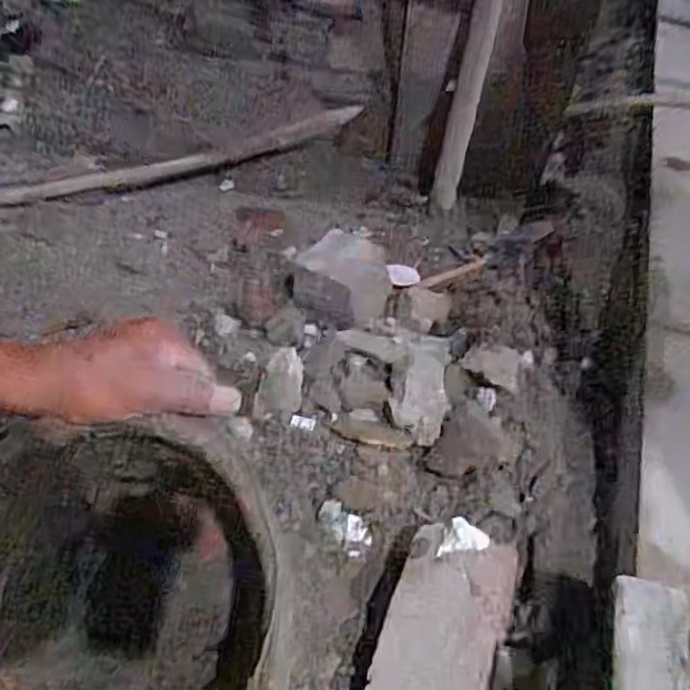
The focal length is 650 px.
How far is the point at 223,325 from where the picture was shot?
942mm

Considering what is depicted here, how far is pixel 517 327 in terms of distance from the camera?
92.4cm

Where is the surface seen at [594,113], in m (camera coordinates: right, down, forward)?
(0.530, -0.493, 1.397)

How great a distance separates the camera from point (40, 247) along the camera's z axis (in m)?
1.038

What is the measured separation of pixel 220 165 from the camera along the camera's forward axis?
121.3cm

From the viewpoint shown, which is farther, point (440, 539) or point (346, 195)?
point (346, 195)

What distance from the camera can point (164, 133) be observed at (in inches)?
59.02

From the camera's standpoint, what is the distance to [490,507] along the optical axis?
2.356ft

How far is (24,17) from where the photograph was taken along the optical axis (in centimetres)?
157.2

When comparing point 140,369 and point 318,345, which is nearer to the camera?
point 140,369

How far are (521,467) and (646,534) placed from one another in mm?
162

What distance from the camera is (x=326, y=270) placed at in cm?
91.2

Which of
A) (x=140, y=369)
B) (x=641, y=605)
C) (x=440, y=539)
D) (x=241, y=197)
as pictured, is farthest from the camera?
(x=241, y=197)

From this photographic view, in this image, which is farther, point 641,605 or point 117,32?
point 117,32

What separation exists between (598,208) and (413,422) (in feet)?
1.880

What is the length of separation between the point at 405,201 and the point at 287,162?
0.258 m

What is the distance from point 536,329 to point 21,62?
133.6cm

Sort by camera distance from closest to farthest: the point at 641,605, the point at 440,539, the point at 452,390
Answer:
the point at 641,605 → the point at 440,539 → the point at 452,390

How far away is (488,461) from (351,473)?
0.158 meters

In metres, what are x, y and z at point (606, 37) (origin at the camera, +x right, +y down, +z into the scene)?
(0.717, -0.845, 1.803)

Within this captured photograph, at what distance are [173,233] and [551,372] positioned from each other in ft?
2.135

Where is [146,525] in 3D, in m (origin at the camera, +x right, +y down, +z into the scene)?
(-0.173, 0.157, 0.561)

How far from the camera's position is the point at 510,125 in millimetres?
1268
